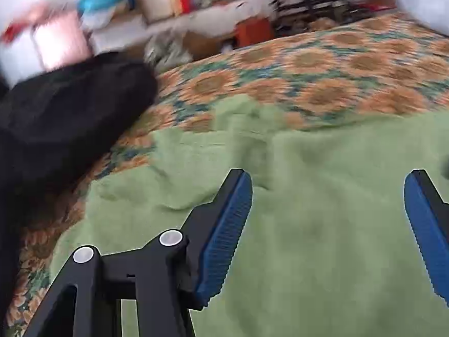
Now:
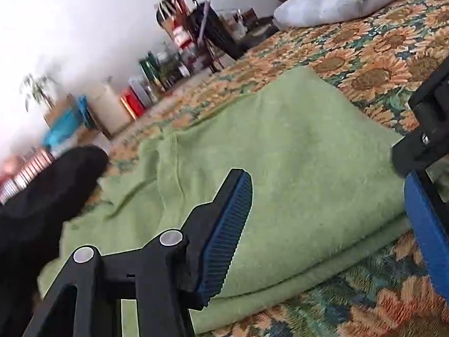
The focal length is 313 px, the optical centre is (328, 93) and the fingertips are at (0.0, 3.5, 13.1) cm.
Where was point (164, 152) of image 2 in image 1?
[277, 151]
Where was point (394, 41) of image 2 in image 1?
out of view
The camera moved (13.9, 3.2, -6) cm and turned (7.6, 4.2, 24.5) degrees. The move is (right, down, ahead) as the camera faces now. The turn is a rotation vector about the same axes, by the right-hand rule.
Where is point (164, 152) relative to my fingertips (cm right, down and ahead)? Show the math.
Same point in image 1: (277, 151)
Lens distortion: too large to triangulate
Depth ~ 28.8 cm
Right of the camera ~ -16.9 cm
Down from the camera ~ 6.1 cm
From the fingertips = (right, down, depth) - fingertips = (-16.9, 6.1, 28.8) - (0.0, 3.5, 13.1) = (-16.9, 2.6, 15.7) cm
Between the fingers? no
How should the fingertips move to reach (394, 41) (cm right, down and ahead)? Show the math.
Same point in image 1: out of view, so can't triangulate
Depth ~ 36.9 cm
Right of the camera ~ 8.0 cm
Down from the camera ~ -6.3 cm
From the fingertips = (right, down, depth) - fingertips = (8.0, -6.3, 36.9) - (0.0, 3.5, 13.1) = (8.0, -9.8, 23.8) cm
Between the fingers? no
